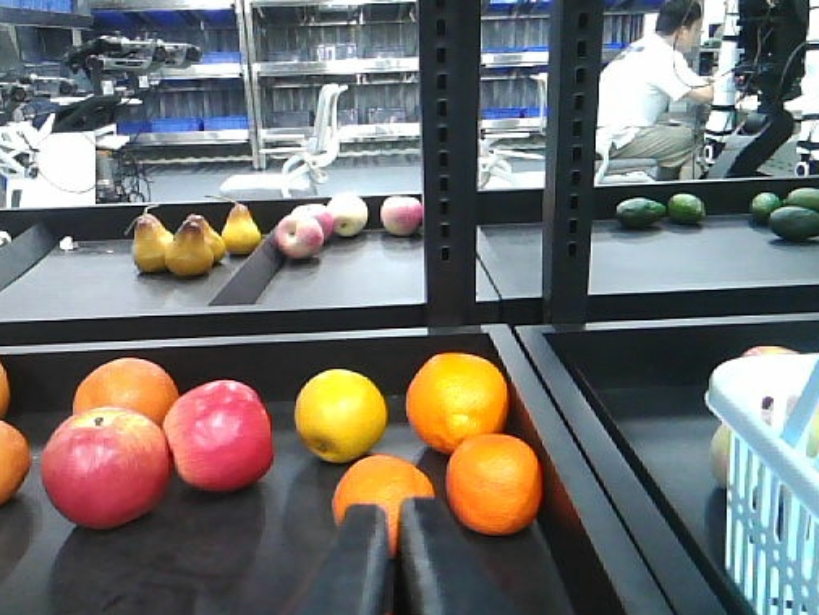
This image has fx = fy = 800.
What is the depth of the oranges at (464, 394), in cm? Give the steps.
Actual size ≈ 9.5 cm
Edges: (408, 419), (504, 377)
Size in pixels = √((504 − 408)² + (419 − 377)²) = 105 px
Distance = focal length × actual size ÷ size in pixels = 800 × 9.5 ÷ 105 = 72.4 cm
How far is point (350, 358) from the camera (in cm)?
85.1
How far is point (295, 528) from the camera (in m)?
0.630
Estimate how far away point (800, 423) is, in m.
0.411
